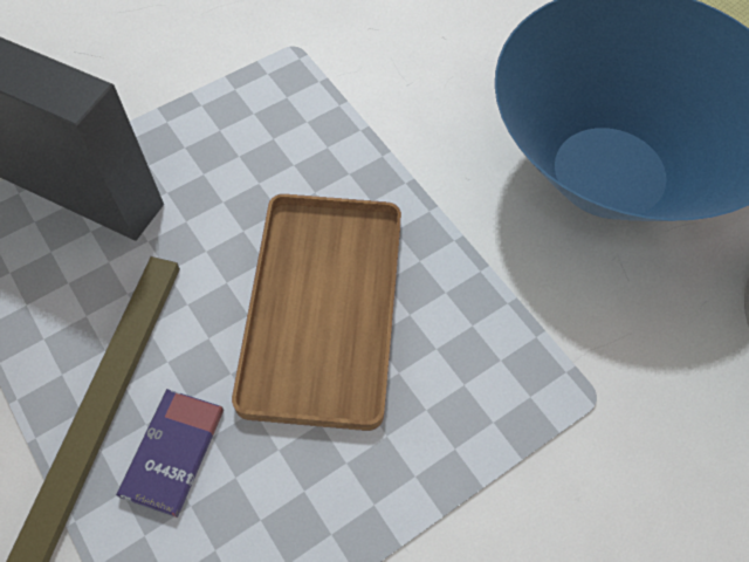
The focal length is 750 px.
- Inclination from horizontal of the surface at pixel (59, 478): 0 deg
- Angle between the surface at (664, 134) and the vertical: 34 deg
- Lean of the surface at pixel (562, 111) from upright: 34 deg
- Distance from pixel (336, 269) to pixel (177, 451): 12.5 cm
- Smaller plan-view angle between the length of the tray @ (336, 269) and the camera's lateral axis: 85 deg
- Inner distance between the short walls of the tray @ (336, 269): 12.5 cm
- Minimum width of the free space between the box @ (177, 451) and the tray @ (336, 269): 0.5 cm
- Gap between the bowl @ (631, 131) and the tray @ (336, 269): 7.4 cm
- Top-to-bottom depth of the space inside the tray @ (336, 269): 0.8 cm
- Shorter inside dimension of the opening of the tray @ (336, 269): 7.0 cm
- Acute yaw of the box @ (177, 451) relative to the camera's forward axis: 17 deg
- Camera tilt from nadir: 28 deg
